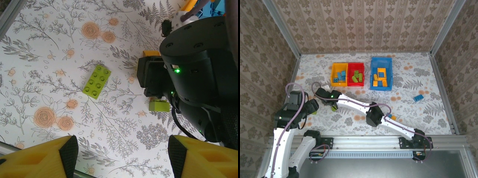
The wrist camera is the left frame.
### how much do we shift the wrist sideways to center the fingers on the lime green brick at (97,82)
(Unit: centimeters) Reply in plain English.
Roughly 4.7 cm to the left for the lime green brick at (97,82).

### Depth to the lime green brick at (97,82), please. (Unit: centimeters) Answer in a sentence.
It's 28.3 cm away.

